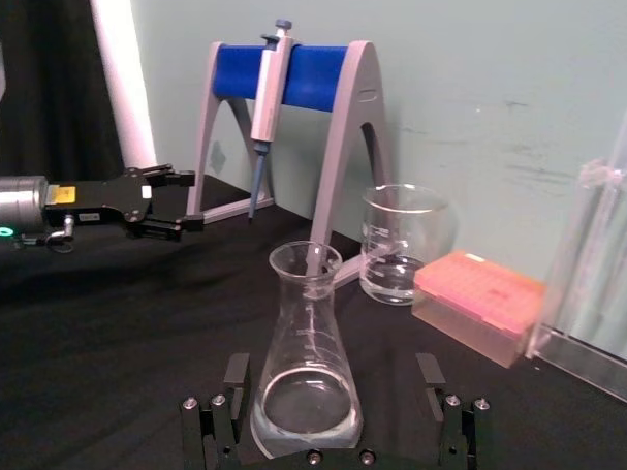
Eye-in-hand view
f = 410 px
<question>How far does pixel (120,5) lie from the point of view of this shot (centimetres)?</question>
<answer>Looks like 97.1cm.</answer>
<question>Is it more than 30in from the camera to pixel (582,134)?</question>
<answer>no</answer>
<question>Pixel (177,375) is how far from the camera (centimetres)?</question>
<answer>About 36.3cm.</answer>
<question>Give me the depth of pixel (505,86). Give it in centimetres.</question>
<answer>39.9cm.</answer>
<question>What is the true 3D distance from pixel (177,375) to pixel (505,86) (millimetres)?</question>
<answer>Just about 416mm.</answer>
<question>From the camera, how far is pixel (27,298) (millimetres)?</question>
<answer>About 470mm from the camera.</answer>
